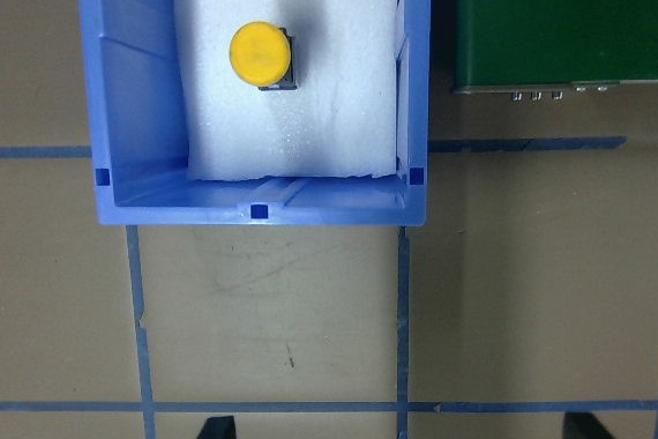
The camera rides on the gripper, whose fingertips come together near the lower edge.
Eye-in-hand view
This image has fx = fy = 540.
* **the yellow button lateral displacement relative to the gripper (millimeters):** 72 left
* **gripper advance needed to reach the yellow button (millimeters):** 192
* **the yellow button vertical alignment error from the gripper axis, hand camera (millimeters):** 155 up
